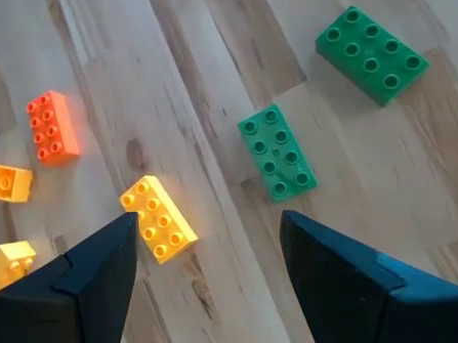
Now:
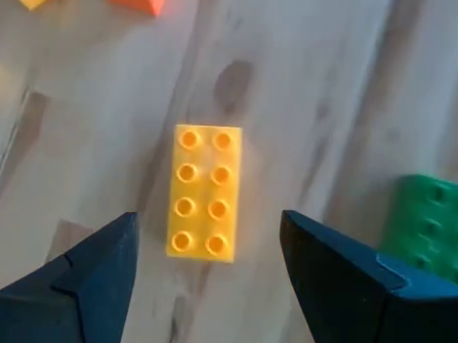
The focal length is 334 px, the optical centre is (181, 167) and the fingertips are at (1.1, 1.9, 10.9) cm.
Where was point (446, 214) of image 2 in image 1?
[262, 132]
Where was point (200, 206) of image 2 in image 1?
[154, 227]
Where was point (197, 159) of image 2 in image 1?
[136, 206]
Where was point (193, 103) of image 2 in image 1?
[124, 178]
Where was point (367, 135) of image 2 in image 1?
[211, 123]
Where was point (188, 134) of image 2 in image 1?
[125, 198]
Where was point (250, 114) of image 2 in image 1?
[153, 160]
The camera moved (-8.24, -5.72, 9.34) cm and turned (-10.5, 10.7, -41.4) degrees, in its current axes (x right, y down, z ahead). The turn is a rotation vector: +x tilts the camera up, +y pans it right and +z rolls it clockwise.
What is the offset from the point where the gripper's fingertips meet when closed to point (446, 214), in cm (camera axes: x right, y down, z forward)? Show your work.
Match in image 1: (262, 132)
Lens distortion: small
Corrected for the turn = (262, 132) rotated by (10.5, -10.7, 41.4) degrees = (228, 117)
Shift in x = 228 - 446 = -218 px
Pixels from centre = 228 - 181 = 47 px
Depth = (focal length * move right - pixels from centre * move ahead) / shift = (334 * (-8.24) - 47 * 9.34) / (-218) = (-2752.16 - 438.98) / (-218) = -3191.14 / (-218) = 14.6 cm
Right of the camera = (x - centre x) * depth / focal length = (446 - 181) * 14.6 / 334 = 11.6 cm
Down from the camera = (y - centre y) * depth / focal length = (214 - 167) * 14.6 / 334 = 2.1 cm
Offset = (right, down, depth) - fingertips = (11.6, 2.1, 14.6) - (1.1, 1.9, 10.9) = (10.5, 0.2, 3.7) cm
Would the fingertips close on that exact spot? no
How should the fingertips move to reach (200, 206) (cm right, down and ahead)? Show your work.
Match in image 1: (154, 227)
Lens distortion: small
Corrected for the turn = (154, 227) rotated by (10.5, -10.7, 41.4) degrees = (82, 115)
Shift in x = 82 - 200 = -118 px
Pixels from centre = 82 - 181 = -99 px
Depth = (focal length * move right - pixels from centre * move ahead) / shift = (334 * (-8.24) - (-99) * 9.34) / (-118) = (-2752.16 - (-924.66)) / (-118) = -1827.5 / (-118) = 15.5 cm
Right of the camera = (x - centre x) * depth / focal length = (200 - 181) * 15.5 / 334 = 0.9 cm
Down from the camera = (y - centre y) * depth / focal length = (206 - 167) * 15.5 / 334 = 1.8 cm
Offset = (right, down, depth) - fingertips = (0.9, 1.8, 15.5) - (1.1, 1.9, 10.9) = (-0.2, -0.1, 4.6) cm
Would the fingertips close on that exact spot? no
